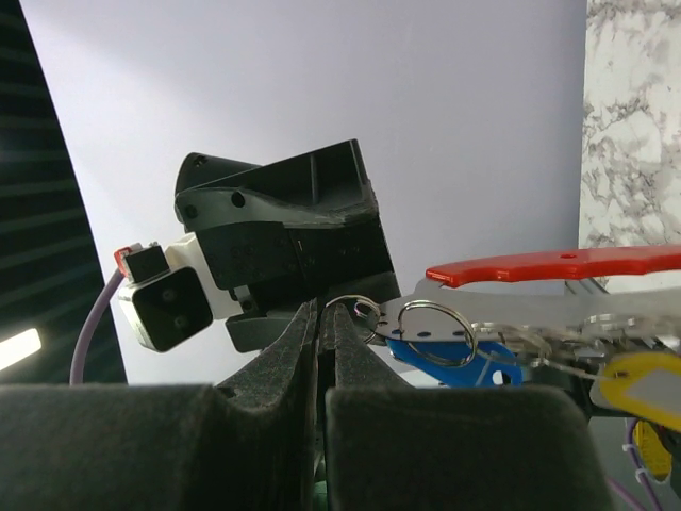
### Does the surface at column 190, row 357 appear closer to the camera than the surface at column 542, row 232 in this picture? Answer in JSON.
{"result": false}

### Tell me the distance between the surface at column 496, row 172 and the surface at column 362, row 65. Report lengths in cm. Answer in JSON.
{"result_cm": 27.3}

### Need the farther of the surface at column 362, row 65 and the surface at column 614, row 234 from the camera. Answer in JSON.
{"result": "surface at column 362, row 65"}

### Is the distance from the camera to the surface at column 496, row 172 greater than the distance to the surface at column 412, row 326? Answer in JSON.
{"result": true}

